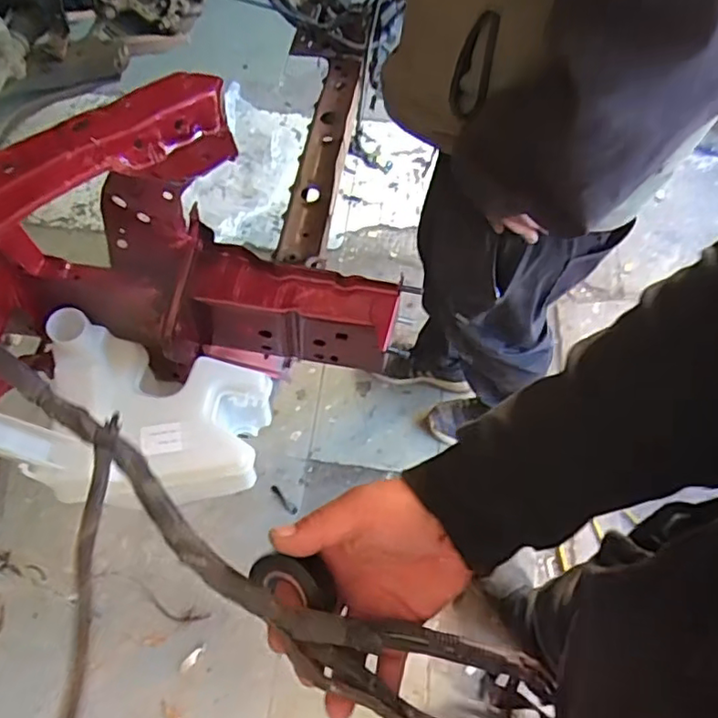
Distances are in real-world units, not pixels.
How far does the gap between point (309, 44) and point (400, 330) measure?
0.720 metres

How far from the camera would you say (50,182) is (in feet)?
1.416

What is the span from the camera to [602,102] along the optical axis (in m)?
0.455

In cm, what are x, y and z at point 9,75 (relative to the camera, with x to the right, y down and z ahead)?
(-68.2, -55.4, 118.4)

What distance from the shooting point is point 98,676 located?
46.80 inches

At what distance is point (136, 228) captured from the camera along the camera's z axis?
0.589 m

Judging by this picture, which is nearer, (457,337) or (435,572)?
(435,572)

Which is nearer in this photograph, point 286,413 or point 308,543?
point 308,543

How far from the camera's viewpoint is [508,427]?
0.428m

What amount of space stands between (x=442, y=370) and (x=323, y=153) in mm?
628

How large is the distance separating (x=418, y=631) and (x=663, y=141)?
419mm

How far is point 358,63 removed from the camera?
3.919 feet

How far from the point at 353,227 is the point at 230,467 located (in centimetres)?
133.0

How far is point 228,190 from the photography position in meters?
1.796

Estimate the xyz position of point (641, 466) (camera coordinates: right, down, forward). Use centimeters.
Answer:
(18.3, 7.0, 40.5)

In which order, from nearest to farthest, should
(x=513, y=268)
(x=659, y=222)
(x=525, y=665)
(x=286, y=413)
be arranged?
1. (x=525, y=665)
2. (x=513, y=268)
3. (x=286, y=413)
4. (x=659, y=222)

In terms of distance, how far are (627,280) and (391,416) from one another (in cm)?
80.4

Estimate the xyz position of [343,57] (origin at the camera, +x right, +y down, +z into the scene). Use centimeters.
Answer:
(-3.1, -58.9, 120.1)

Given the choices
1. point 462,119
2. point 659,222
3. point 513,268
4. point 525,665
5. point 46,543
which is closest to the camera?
point 525,665

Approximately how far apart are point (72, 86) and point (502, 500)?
52.97 inches

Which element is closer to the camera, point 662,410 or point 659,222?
point 662,410

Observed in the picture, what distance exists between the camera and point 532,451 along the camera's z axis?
42.4 cm

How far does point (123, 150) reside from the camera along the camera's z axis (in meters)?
0.443
